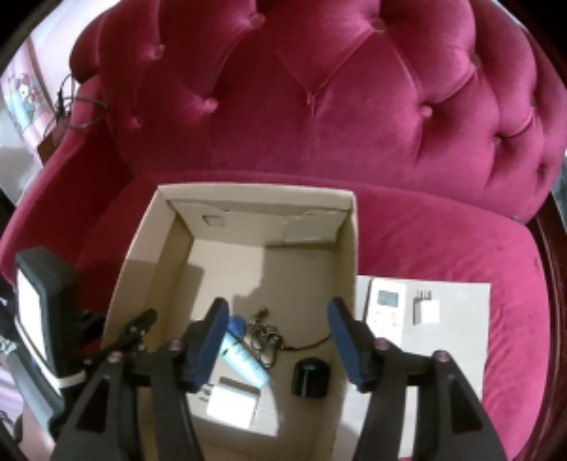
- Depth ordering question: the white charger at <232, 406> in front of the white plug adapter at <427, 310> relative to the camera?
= Yes
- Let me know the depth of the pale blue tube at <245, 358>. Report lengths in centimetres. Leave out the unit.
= 21.1
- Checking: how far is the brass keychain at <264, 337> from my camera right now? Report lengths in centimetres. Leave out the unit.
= 24.0
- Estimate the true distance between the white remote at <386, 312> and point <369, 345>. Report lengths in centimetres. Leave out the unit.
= 18.2
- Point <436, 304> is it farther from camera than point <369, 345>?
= Yes
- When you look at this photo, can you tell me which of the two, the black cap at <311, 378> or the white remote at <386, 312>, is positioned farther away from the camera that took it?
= white remote
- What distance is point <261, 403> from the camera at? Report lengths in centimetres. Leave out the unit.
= 20.4
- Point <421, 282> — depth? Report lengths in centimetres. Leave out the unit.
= 24.9
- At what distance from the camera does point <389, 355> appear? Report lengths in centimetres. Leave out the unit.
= 6.7
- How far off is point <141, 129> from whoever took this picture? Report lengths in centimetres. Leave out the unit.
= 35.1
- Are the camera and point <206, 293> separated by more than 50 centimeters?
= No
